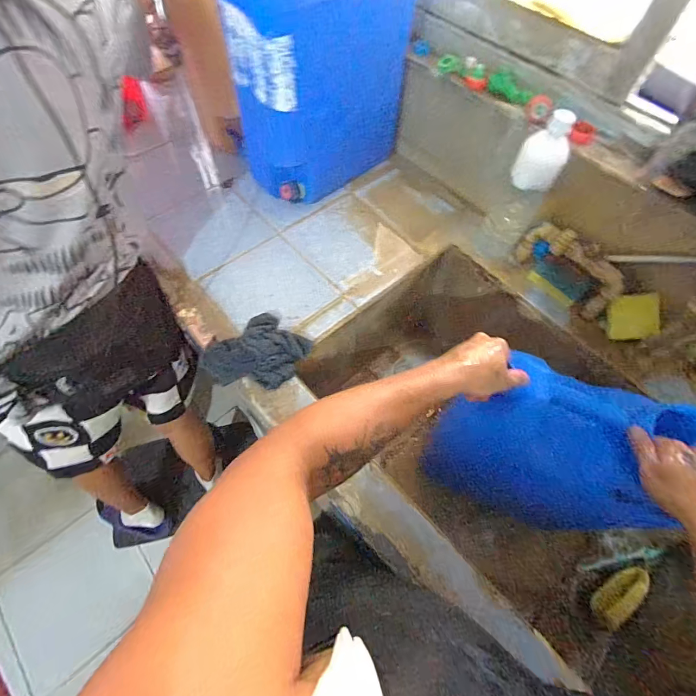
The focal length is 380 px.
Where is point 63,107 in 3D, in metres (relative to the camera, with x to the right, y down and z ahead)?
(-0.325, -0.275, 0.433)

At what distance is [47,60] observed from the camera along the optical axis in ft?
1.332

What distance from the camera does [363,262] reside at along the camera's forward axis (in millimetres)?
782

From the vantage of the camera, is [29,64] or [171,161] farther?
[171,161]

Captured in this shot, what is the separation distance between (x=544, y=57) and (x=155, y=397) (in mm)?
1061

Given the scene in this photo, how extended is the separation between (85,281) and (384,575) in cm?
60.4

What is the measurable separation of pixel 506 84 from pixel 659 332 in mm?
530

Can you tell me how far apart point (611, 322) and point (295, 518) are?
0.698 meters

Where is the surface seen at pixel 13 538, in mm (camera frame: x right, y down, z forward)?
(-1200, 684, 1361)

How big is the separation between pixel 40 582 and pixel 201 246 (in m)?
1.398

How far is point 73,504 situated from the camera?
1383 mm

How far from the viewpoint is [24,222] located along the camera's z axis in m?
0.475

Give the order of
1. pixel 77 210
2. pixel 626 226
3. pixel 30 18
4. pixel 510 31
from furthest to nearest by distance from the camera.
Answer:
pixel 510 31
pixel 626 226
pixel 77 210
pixel 30 18

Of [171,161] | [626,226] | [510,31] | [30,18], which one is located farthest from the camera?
[171,161]

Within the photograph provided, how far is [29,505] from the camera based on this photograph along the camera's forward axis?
1382 millimetres

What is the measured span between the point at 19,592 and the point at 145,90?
170.4 cm

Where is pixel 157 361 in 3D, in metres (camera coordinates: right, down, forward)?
(-0.367, 0.026, 0.731)

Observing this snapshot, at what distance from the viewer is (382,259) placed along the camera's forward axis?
78.9cm

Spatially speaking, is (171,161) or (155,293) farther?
(171,161)

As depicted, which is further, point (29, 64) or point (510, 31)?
point (510, 31)

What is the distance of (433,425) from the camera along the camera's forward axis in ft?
2.826

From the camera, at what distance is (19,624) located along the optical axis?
1280mm

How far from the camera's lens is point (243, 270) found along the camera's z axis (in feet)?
2.438
